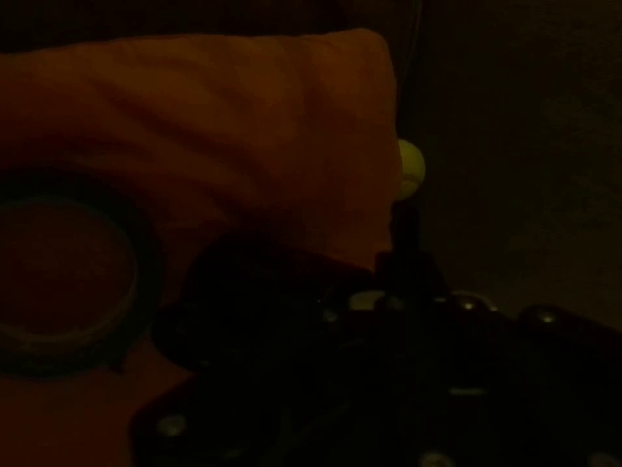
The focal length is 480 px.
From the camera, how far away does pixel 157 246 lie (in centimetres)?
25.2

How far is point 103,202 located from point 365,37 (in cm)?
22.3

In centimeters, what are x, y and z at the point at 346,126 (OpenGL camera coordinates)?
(2.3, 7.1, -31.5)

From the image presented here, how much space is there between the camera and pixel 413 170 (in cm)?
43.4

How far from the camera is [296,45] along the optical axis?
1.041ft

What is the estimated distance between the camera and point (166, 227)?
0.267 metres

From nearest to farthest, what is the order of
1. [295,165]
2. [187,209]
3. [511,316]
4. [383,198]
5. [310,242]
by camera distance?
[187,209] < [295,165] < [310,242] < [383,198] < [511,316]

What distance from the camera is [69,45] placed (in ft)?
0.963

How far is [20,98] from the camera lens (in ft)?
0.778

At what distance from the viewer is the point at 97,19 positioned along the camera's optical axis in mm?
299

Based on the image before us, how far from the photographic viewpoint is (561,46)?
1.176ft

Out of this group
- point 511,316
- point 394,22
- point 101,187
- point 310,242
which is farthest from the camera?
point 511,316

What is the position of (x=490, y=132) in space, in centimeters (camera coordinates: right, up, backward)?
(15.2, 8.6, -40.4)

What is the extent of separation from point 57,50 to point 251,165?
0.399 feet

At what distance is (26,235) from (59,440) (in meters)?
0.144

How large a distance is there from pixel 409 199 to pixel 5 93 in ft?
1.113

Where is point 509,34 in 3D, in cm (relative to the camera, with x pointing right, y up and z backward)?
(15.7, 15.8, -37.5)

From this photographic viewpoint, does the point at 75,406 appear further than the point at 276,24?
No

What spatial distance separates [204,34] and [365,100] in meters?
0.113

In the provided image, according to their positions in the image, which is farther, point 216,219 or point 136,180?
point 216,219

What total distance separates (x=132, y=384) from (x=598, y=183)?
37.1cm

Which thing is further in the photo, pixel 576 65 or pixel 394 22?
pixel 394 22

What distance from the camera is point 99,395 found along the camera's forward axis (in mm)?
287
